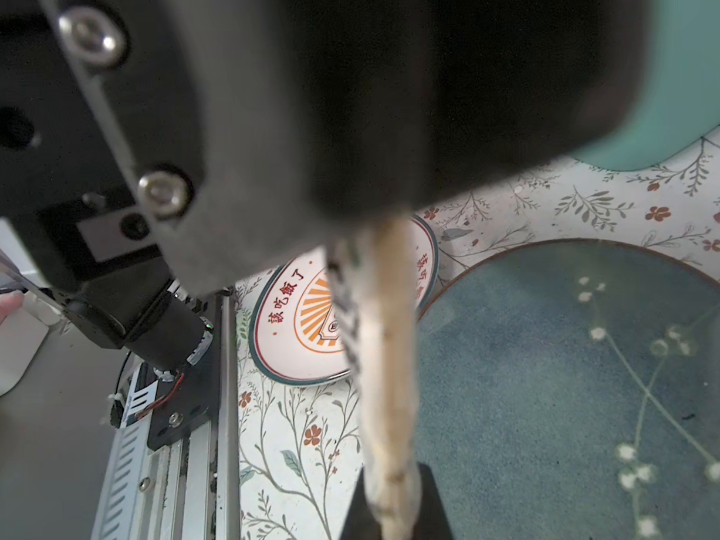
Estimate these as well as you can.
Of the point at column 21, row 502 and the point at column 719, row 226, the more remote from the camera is the point at column 21, row 502.
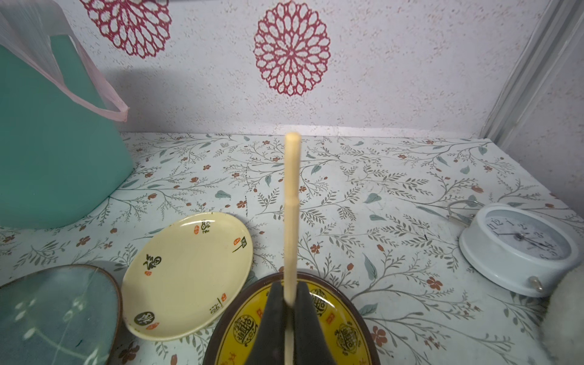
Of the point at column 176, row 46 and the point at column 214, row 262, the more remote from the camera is the point at column 176, row 46.
